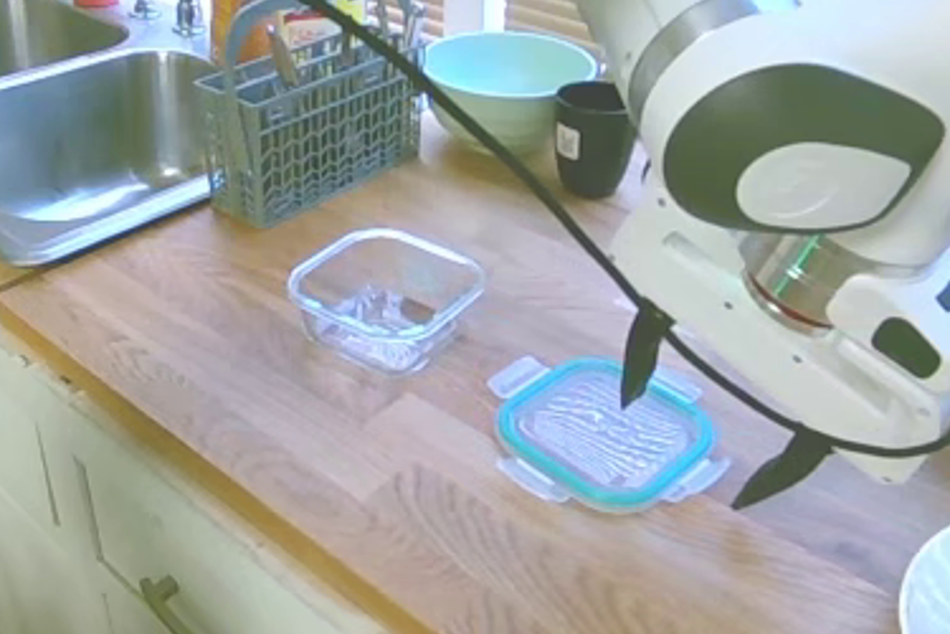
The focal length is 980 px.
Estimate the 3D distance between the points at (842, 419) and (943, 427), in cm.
5.3
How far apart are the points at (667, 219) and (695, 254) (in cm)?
2.4
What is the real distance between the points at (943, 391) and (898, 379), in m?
0.022
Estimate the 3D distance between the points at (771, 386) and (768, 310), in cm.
4.5
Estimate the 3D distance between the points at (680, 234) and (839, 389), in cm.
11.2
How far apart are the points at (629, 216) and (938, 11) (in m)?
0.217
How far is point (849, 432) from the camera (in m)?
0.504
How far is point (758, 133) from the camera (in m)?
0.363
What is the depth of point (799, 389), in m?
0.517
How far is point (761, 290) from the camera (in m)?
0.497
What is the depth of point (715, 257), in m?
0.528
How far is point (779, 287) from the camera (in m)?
0.472
